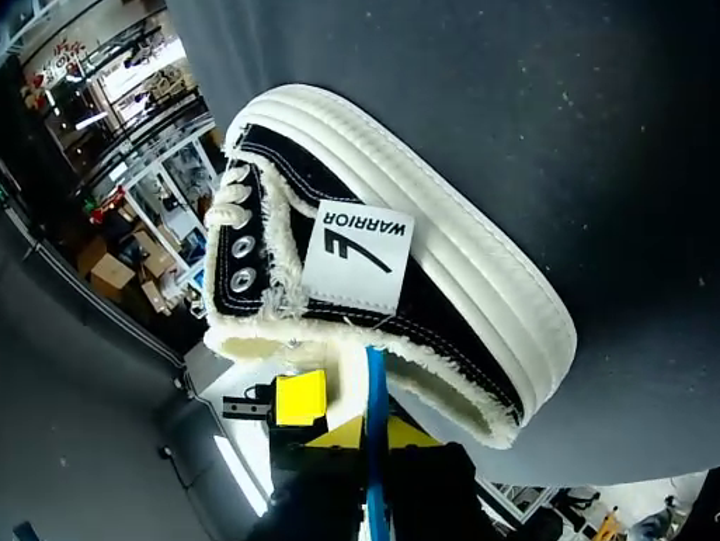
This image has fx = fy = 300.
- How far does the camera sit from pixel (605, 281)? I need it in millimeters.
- About 72 mm
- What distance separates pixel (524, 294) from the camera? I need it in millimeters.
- About 89 mm
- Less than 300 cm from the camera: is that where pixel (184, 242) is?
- Yep
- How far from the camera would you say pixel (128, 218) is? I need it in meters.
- About 1.939 m
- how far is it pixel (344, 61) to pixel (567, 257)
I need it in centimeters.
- About 12.5 cm
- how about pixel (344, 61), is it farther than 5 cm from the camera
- Yep
